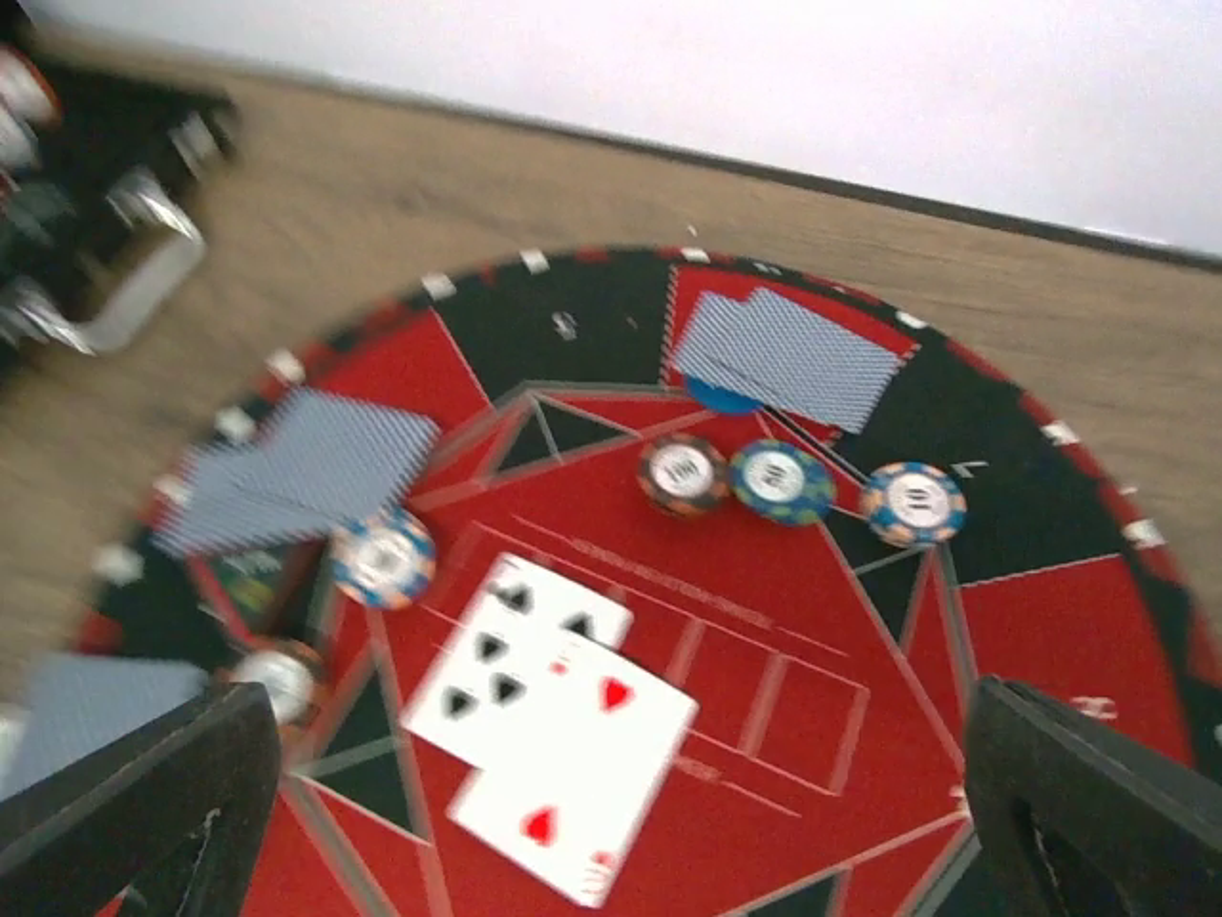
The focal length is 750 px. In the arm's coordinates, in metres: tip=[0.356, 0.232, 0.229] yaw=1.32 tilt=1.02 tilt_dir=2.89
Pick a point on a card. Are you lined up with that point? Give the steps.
Card: at (562, 810)
Where the gripper would land, going straight down: (614, 869)
Offset right in the image ≈ -0.020 m
Offset up in the image ≈ 0.020 m
Image right, in the arm's axes = (cos(yaw), sin(yaw)) = (cos(1.32), sin(1.32)) = (0.248, 0.969)
Image up, in the arm's axes = (-sin(yaw), cos(yaw)) = (-0.969, 0.248)
Move = offset right · image right + offset up · image up = -0.020 · (0.248, 0.969) + 0.020 · (-0.969, 0.248) = (-0.024, -0.014) m
New position = tip + move = (0.356, 0.232) + (-0.024, -0.014) = (0.332, 0.218) m
Distance to move = √((-0.024)² + (-0.014)²) = 0.028 m
Lined up (within 0.02 m)? 0.028 ≥ 0.02, so no
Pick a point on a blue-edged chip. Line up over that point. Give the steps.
Blue-edged chip: at (783, 482)
Where the gripper would land, going straight down: (614, 869)
Offset right in the image ≈ 0.078 m
Offset up in the image ≈ 0.158 m
Image right, in the arm's axes = (cos(yaw), sin(yaw)) = (cos(1.32), sin(1.32)) = (0.248, 0.969)
Image up, in the arm's axes = (-sin(yaw), cos(yaw)) = (-0.969, 0.248)
Move = offset right · image right + offset up · image up = 0.078 · (0.248, 0.969) + 0.158 · (-0.969, 0.248) = (-0.134, 0.115) m
New position = tip + move = (0.356, 0.232) + (-0.134, 0.115) = (0.222, 0.347) m
Distance to move = √((-0.134)² + 0.115²) = 0.177 m
Lined up to begin with (within 0.02 m)? 0.177 ≥ 0.02, so no
